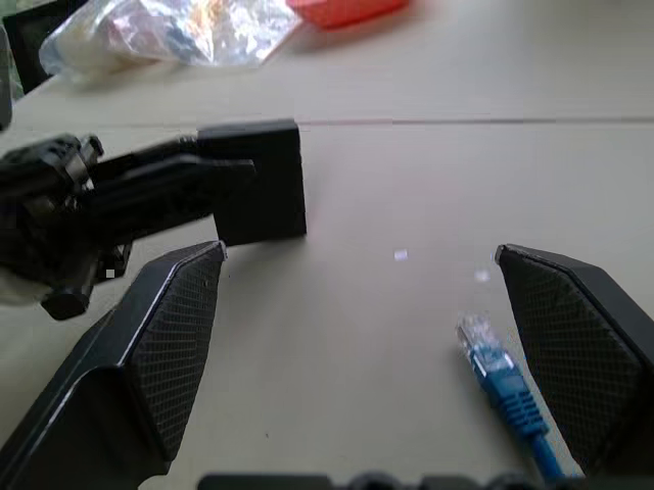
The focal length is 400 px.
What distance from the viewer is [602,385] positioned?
6.3 cm

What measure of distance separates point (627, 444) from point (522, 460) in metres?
0.070

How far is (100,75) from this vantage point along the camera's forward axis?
50.7 centimetres

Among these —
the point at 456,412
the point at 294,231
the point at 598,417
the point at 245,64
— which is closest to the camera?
the point at 598,417

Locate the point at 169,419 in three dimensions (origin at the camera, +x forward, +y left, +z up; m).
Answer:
(0.067, 0.025, -0.029)

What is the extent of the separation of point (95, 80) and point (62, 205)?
0.454 metres

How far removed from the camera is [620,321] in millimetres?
63

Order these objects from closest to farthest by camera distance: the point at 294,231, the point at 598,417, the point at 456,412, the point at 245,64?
1. the point at 598,417
2. the point at 456,412
3. the point at 294,231
4. the point at 245,64

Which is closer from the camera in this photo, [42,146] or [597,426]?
[597,426]

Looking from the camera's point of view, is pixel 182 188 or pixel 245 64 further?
pixel 245 64

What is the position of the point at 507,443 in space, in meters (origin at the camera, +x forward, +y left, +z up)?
(0.125, -0.058, -0.062)

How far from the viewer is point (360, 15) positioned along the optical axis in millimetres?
399

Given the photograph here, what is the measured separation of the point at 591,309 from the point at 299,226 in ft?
0.487

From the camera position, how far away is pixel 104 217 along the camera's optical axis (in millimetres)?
152

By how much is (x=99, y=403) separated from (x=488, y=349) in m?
0.120

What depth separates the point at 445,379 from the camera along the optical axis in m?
0.142

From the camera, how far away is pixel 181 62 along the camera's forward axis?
0.471 m

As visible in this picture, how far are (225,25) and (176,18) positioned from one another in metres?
0.050

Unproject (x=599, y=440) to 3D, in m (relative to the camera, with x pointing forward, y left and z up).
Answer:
(0.063, -0.044, -0.031)

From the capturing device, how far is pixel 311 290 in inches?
7.10

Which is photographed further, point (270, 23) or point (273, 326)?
point (270, 23)

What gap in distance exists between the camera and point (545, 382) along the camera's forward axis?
0.078 m

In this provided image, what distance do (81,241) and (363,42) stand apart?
30.6 cm
